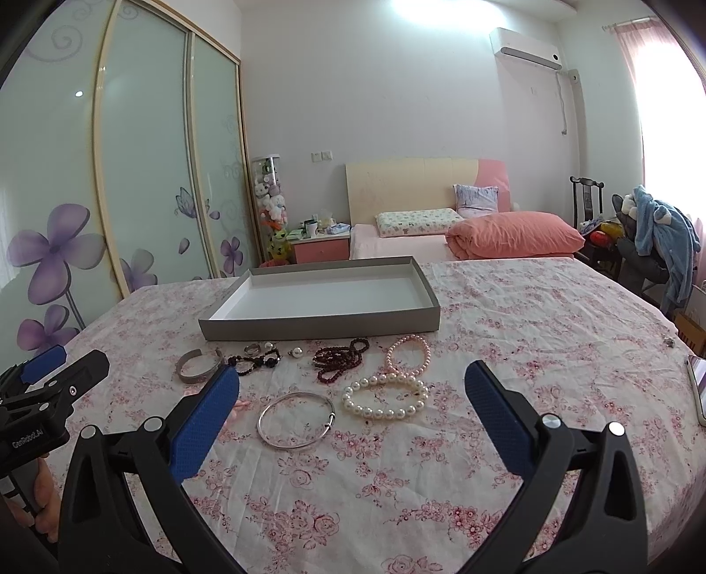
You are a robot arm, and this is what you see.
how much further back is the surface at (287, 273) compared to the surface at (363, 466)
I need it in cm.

35.0

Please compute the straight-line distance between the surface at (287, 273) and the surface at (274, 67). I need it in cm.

243.4

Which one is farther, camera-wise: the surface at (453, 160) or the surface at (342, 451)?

surface at (453, 160)

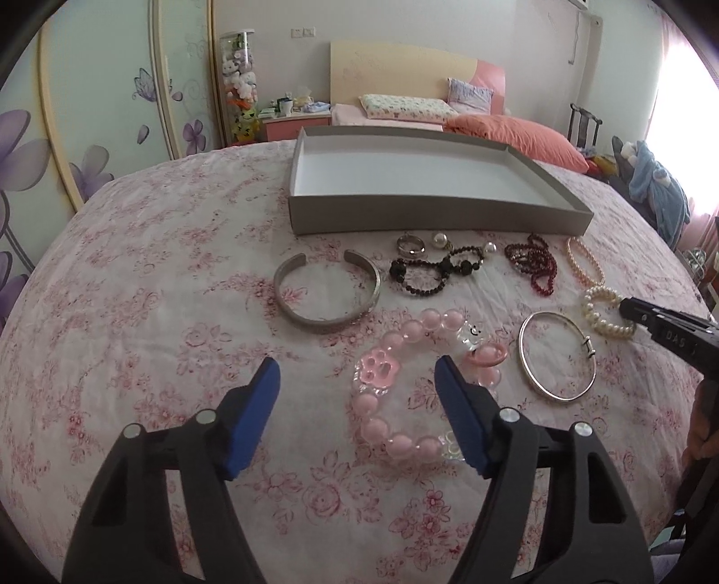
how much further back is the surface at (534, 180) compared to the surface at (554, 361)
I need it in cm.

17.0

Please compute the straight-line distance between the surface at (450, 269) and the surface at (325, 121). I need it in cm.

184.7

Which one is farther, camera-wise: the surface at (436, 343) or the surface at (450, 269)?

surface at (450, 269)

